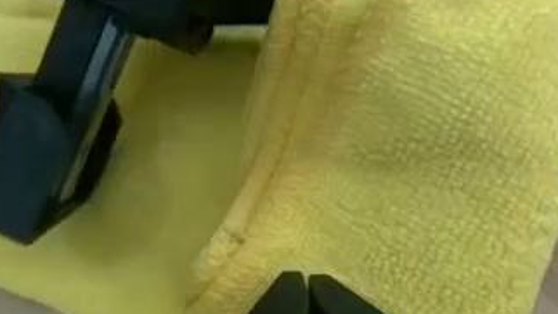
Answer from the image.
camera range to pixel 463,261 - 103 millimetres.
pixel 103,51 depth from viewpoint - 123 millimetres.
measured depth of pixel 395,18 - 109 millimetres.
shallower of pixel 264,94 and pixel 108,191 - Pixel 264,94.
